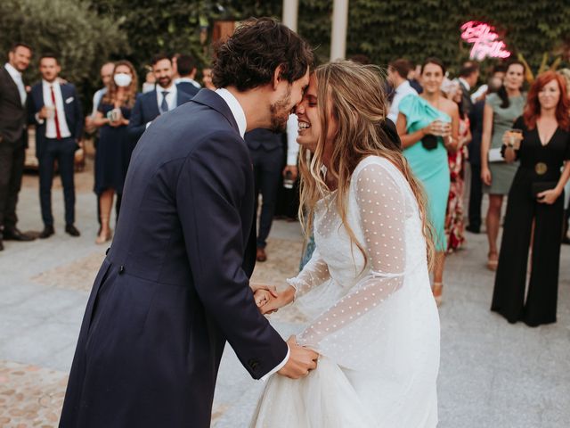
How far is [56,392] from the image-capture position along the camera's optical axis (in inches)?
145

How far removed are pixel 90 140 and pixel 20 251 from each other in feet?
24.0

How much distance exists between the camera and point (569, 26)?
474 inches

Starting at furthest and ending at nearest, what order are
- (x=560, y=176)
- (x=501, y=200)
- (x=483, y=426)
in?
(x=501, y=200), (x=560, y=176), (x=483, y=426)

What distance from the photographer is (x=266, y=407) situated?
2178mm

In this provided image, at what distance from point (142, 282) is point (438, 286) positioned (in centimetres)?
399

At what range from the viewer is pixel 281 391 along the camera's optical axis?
2.15 metres

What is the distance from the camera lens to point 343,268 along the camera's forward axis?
2.27 metres

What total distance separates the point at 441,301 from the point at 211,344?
12.6 feet

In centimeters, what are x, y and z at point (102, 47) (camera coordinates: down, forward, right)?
(-332, 1325, -364)

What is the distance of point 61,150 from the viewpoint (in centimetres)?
746

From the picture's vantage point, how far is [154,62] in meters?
6.84

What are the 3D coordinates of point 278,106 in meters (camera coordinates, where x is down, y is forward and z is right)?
(-0.32, 2.00, -0.02)

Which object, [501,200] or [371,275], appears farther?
[501,200]

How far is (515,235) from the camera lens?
5297 mm

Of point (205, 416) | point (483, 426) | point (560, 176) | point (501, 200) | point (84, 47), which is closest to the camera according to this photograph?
point (205, 416)

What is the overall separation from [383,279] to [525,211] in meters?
3.56

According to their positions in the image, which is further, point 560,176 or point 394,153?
point 560,176

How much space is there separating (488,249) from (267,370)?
6.16 metres

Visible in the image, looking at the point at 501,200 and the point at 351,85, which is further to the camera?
the point at 501,200

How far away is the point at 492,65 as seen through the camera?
1263 centimetres

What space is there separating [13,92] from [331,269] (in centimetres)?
577

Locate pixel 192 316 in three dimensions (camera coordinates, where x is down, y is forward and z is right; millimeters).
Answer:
(292, 1879, -261)
